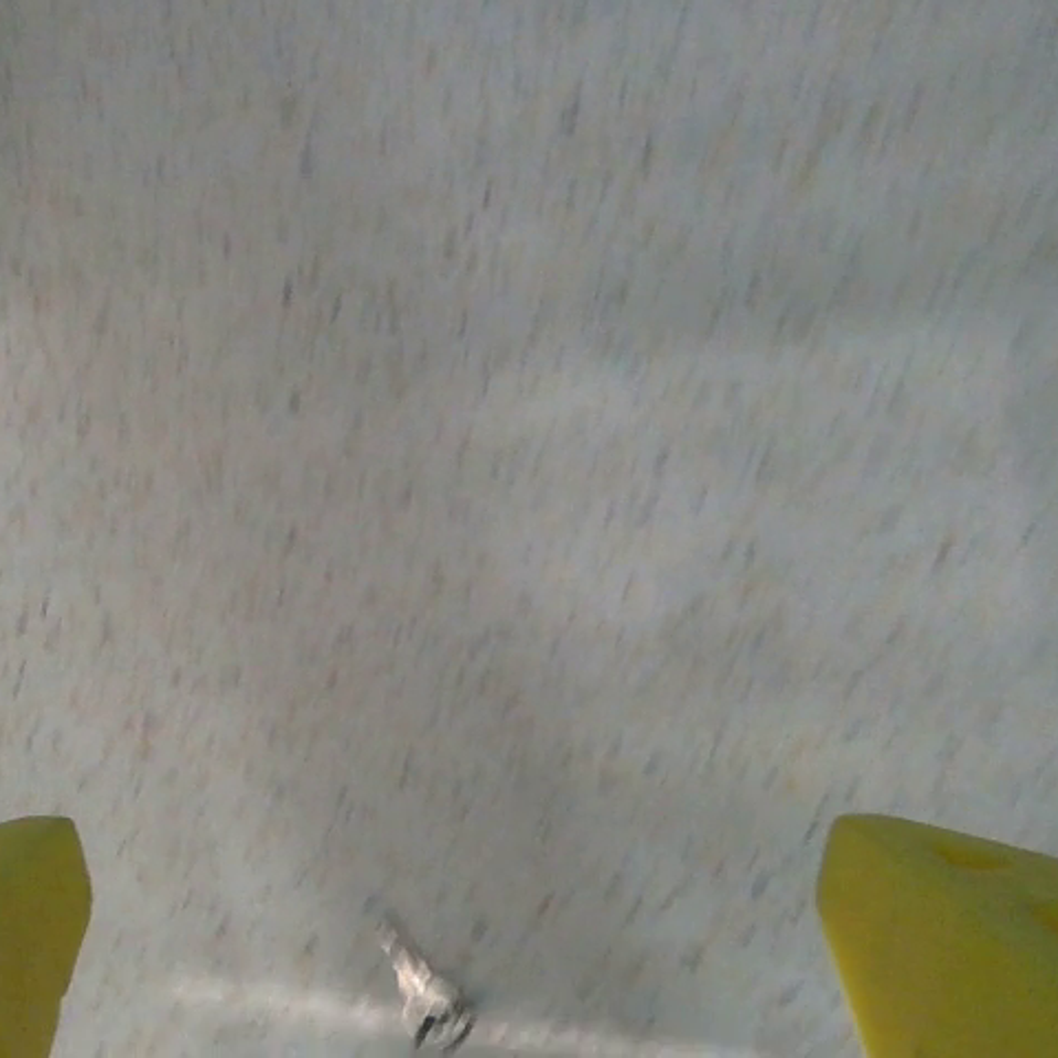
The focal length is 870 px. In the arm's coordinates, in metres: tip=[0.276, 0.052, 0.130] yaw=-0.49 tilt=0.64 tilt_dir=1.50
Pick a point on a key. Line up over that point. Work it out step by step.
Key: at (422, 997)
Where the gripper would land: (593, 736)
Gap right in the image ≈ -0.044 m
Gap up in the image ≈ -0.066 m
Image right, in the arm's axes = (cos(yaw), sin(yaw)) = (cos(-0.49), sin(-0.49)) = (0.882, -0.471)
Image up, in the arm's axes = (-sin(yaw), cos(yaw)) = (0.471, 0.882)
Move = gap right · image right + gap up · image up = -0.044 · (0.882, -0.471) + (-0.066) · (0.471, 0.882) = (-0.070, -0.037) m
Goal = tip + move = (0.276, 0.052) + (-0.070, -0.037) = (0.206, 0.015) m
Length of the move = √((-0.070)² + (-0.037)²) = 0.079 m
Already lined up (within 0.02 m)? 0.079 ≥ 0.02, so no
